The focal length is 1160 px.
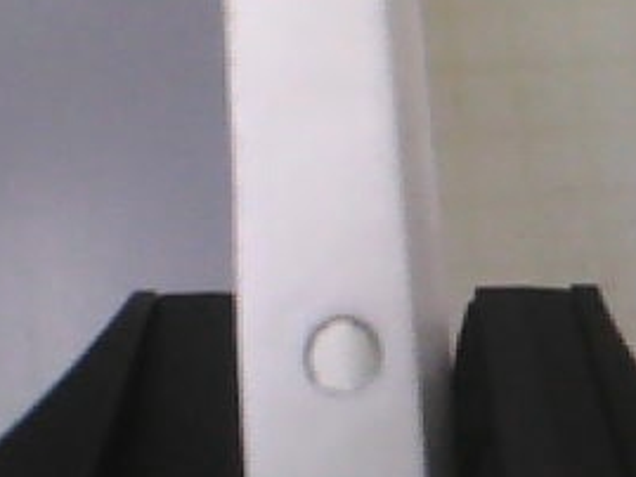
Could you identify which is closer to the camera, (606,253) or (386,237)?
(386,237)

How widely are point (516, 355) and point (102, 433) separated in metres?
0.033

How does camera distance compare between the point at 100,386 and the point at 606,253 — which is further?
the point at 606,253

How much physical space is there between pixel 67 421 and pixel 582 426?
1.51 inches

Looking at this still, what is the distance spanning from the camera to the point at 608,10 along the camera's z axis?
12.61 inches

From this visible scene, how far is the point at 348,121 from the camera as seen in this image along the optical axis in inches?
3.78

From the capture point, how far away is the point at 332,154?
0.313 feet

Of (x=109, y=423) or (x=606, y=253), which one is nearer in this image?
(x=109, y=423)

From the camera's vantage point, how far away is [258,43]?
0.320 ft

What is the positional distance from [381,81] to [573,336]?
0.089 ft

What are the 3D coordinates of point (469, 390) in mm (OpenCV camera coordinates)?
(13, 12, 99)

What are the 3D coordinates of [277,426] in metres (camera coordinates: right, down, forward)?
(-0.003, 0.014, 0.090)

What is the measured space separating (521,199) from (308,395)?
0.235 m

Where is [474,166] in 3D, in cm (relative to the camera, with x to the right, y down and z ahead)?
(4.3, -2.0, 32.3)

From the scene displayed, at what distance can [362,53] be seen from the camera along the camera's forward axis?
0.318 feet

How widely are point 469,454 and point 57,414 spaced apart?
32mm

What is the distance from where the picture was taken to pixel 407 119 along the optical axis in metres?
0.098

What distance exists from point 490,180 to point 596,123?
0.108ft

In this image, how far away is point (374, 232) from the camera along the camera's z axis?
0.309ft

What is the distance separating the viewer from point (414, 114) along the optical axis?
0.327 feet

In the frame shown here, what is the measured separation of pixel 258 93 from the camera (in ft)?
0.318
